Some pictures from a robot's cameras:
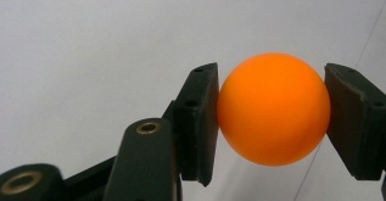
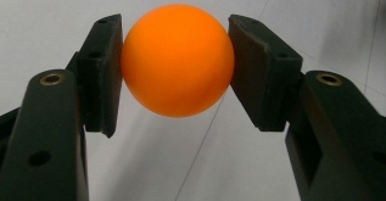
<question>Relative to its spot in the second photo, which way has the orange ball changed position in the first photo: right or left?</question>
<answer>Right</answer>
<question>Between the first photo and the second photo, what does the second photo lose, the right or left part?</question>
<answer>Left</answer>
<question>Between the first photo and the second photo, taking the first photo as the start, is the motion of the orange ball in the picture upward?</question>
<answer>Yes</answer>
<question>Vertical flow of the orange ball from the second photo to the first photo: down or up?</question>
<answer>Down</answer>
